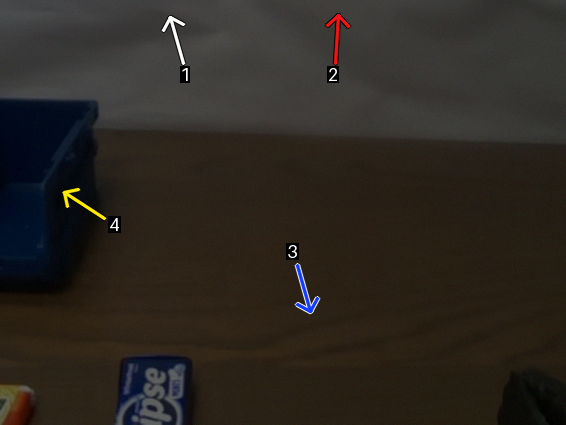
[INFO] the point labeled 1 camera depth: 53.5 cm
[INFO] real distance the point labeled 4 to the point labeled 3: 18.8 cm
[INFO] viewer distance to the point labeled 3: 37.7 cm
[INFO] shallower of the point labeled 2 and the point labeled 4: the point labeled 4
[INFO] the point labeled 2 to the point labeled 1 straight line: 17.2 cm
